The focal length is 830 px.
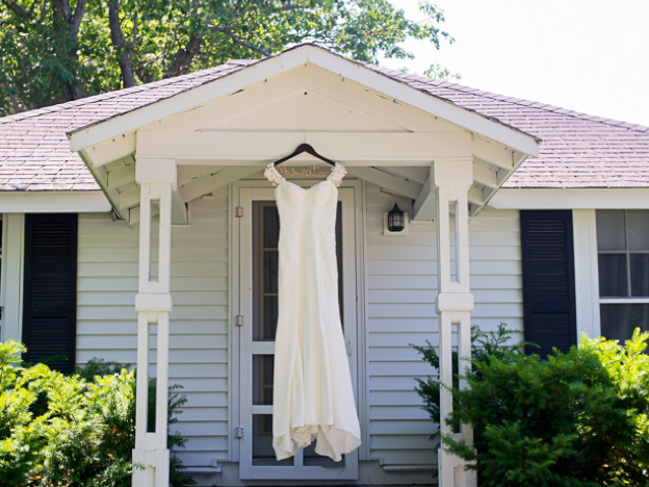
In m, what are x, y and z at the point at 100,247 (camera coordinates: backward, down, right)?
(-7.33, 0.03, -1.99)

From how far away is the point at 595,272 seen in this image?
7.41m

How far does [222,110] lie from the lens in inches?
216

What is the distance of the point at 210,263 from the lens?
23.3 feet

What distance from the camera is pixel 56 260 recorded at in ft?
23.8

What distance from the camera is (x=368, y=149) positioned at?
554cm

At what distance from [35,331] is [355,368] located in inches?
109

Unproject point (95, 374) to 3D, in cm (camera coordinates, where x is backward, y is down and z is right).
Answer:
(-669, 106, -186)

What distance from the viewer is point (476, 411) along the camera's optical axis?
5.16m

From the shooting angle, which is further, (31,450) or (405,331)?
(405,331)

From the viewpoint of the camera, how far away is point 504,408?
524 centimetres

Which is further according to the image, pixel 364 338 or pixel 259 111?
pixel 364 338

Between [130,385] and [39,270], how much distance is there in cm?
203

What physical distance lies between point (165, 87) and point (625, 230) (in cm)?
466

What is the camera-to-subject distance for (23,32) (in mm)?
18051

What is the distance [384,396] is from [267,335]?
3.67 feet

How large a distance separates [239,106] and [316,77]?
1.78 feet

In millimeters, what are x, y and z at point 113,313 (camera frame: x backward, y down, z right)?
(-7231, 615, -1845)

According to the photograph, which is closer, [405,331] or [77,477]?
[77,477]

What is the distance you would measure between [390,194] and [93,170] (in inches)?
108

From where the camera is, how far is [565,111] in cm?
925
